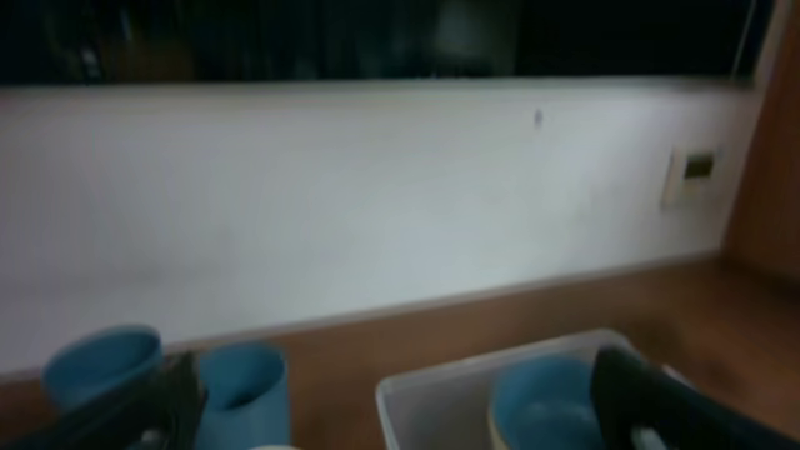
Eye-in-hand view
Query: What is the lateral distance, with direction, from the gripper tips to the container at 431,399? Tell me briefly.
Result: 3.3 cm right.
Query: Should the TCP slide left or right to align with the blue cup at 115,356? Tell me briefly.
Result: Left, that's it.
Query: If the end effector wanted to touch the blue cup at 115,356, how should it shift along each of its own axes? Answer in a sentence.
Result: It's 27.7 cm left, 21.3 cm down and 22.2 cm forward.
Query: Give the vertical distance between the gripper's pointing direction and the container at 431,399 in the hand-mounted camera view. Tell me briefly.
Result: Looks like 29.3 cm down.
